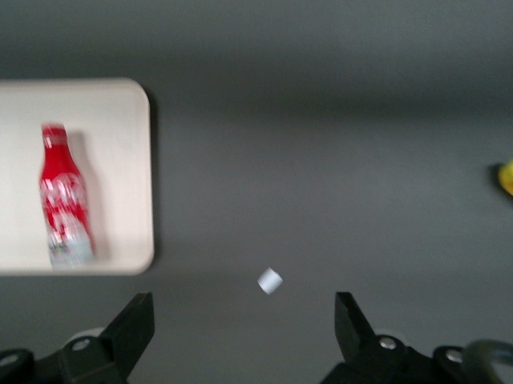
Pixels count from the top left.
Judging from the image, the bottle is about 0.188 meters long.
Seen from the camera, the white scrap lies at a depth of 0.439 meters.
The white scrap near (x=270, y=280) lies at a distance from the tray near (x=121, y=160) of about 0.275 meters.
